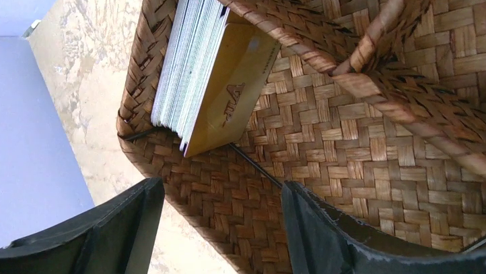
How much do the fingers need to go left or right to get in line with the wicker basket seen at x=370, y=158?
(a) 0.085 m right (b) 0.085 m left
a
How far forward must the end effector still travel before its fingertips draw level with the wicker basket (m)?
0.021 m
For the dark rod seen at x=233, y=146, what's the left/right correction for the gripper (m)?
0.005 m right
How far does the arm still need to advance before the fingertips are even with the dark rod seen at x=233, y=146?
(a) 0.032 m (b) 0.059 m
b
